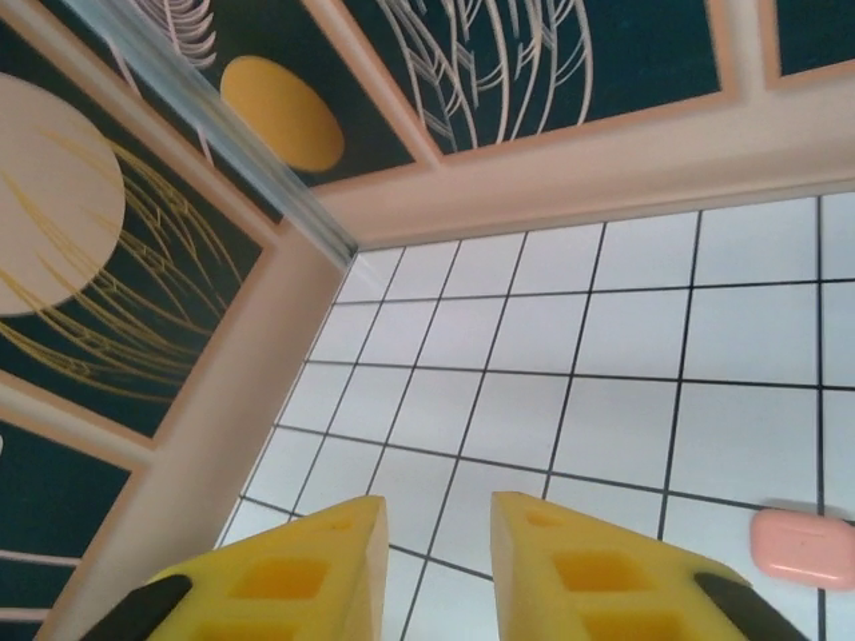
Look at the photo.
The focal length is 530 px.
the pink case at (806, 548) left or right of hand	right
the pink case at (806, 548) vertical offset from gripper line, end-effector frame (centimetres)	down 20.6
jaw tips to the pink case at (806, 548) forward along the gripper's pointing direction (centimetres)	17.1
